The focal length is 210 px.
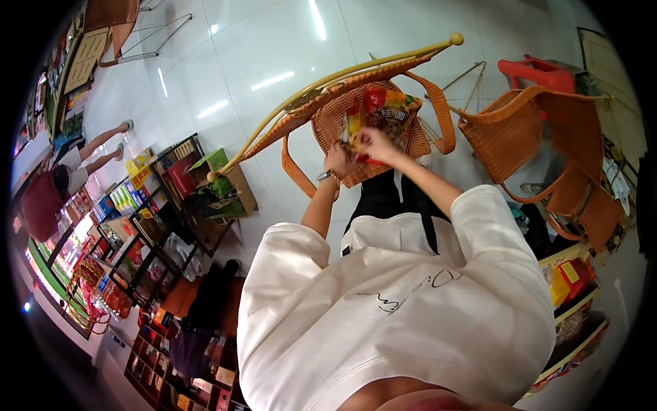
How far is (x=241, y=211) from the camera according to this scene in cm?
139.8

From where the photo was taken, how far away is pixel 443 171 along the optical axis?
1.23 m

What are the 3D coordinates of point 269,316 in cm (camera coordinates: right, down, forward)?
(-8.2, 14.1, 23.4)

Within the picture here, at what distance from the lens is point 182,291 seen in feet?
6.68

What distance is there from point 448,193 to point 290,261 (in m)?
0.35

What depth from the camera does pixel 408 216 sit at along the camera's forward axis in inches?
22.97

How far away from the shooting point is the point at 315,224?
419mm

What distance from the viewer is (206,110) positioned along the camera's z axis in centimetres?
122.3

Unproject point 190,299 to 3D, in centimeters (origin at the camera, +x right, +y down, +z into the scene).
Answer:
(-180.6, 117.3, 200.8)

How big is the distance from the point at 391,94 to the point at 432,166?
0.73 meters

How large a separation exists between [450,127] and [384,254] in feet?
1.38

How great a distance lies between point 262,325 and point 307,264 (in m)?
0.13

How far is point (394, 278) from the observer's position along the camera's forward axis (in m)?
0.30

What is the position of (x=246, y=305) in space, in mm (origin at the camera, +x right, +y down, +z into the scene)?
(-120, 136, 249)

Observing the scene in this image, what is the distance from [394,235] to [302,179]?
0.34 m

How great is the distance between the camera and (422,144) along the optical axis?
2.520ft

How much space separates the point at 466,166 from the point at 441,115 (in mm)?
922

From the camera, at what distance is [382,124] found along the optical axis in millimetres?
685
